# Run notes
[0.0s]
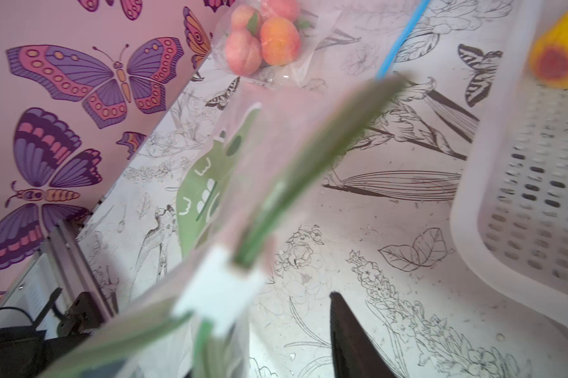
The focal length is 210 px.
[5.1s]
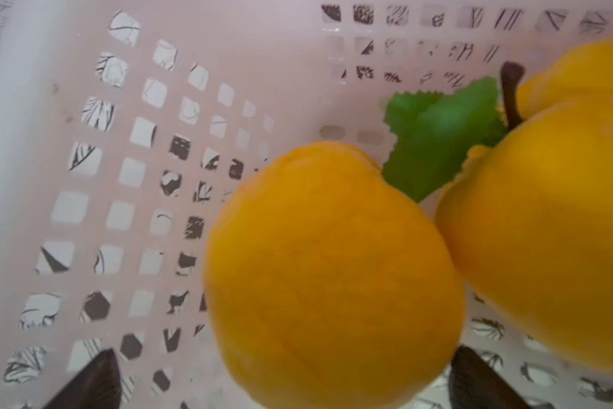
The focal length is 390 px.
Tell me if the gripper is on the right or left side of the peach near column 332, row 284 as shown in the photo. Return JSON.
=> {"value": "left"}
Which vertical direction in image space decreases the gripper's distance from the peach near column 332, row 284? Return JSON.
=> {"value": "up"}
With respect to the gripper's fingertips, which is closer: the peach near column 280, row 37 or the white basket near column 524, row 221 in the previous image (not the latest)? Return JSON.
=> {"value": "white basket"}
